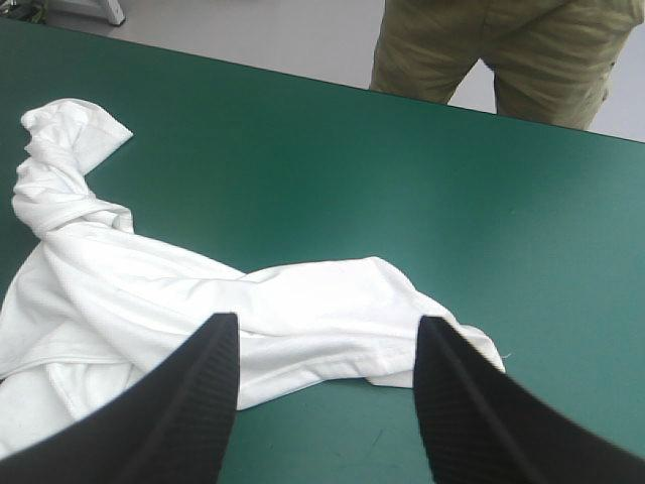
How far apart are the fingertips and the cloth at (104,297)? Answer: Roughly 16in.
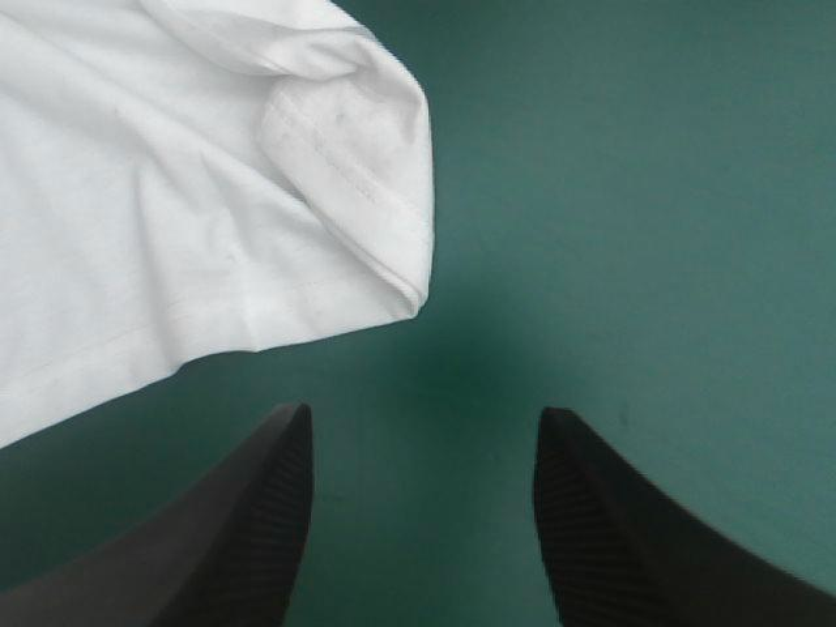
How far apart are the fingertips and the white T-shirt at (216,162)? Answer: Roughly 6in.
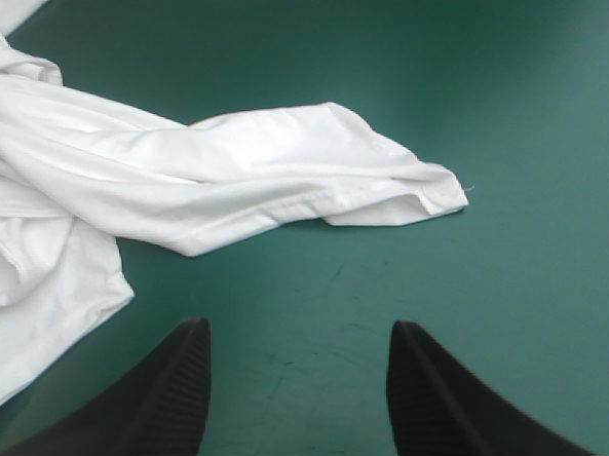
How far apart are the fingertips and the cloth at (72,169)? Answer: Roughly 16in.
